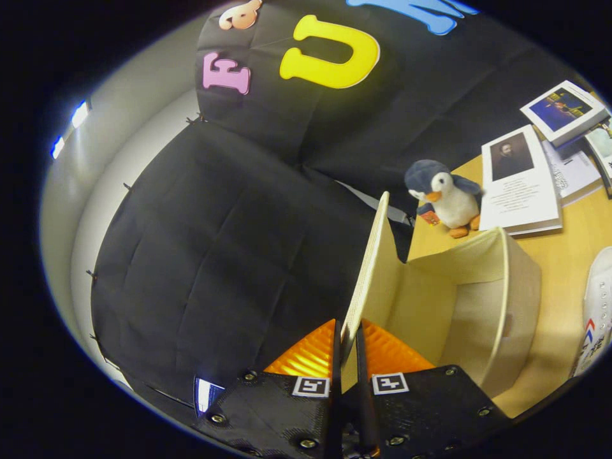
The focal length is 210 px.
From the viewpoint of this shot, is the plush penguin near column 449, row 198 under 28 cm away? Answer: no
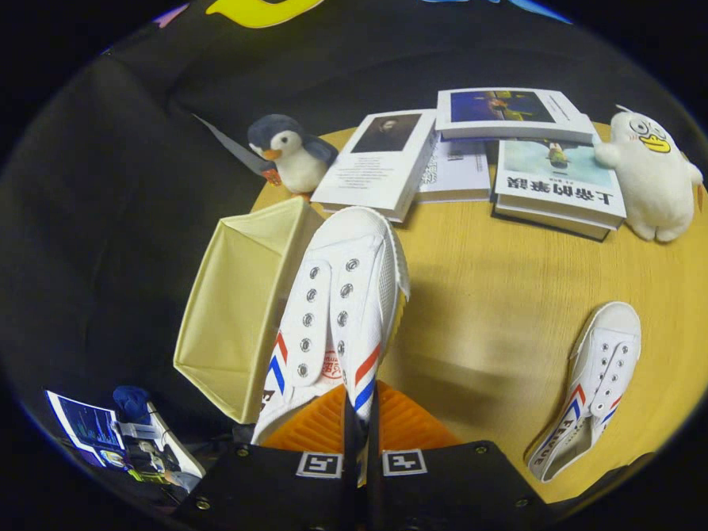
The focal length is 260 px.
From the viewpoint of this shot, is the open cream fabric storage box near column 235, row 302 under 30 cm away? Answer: no
